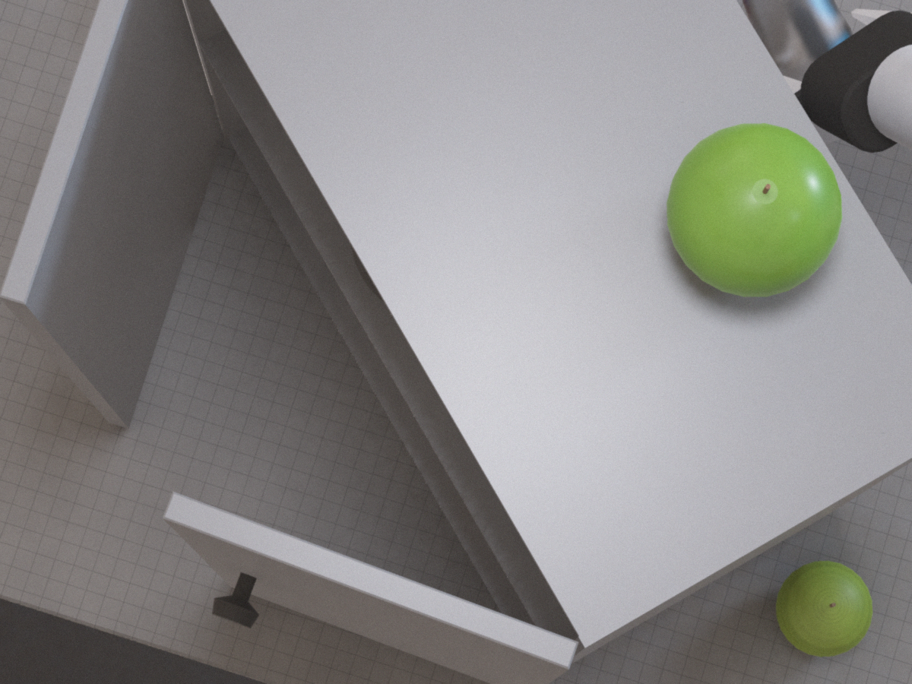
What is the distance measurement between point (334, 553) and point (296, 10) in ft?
0.903

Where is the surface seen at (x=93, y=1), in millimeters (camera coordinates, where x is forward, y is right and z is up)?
(1725, -251, 236)

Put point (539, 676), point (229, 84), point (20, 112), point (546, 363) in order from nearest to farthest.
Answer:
point (546, 363) < point (539, 676) < point (229, 84) < point (20, 112)

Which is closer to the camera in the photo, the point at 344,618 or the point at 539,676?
the point at 539,676

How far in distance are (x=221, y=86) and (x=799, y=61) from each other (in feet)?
1.207

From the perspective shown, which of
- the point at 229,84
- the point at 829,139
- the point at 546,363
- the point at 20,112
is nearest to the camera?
the point at 546,363

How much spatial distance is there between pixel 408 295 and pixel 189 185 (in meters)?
0.424

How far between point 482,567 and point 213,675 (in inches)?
33.54

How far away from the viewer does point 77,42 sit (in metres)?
1.720

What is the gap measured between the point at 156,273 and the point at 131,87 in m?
0.280

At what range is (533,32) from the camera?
125.8 centimetres

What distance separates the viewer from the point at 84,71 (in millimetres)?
1251

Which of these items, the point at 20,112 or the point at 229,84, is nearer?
the point at 229,84

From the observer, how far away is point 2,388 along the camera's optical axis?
1.678 metres

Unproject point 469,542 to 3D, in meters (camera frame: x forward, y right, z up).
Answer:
(1.658, 0.009, -0.133)

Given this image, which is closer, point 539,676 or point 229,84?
point 539,676

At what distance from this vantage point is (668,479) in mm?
1220

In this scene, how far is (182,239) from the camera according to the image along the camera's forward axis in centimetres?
166.0

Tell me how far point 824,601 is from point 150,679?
101.3 centimetres

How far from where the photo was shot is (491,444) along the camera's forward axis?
1221 millimetres

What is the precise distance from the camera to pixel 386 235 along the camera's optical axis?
123.8 cm

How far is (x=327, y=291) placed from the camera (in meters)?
1.686

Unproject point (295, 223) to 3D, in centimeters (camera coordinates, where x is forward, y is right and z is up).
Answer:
(169.4, -10.9, 8.1)
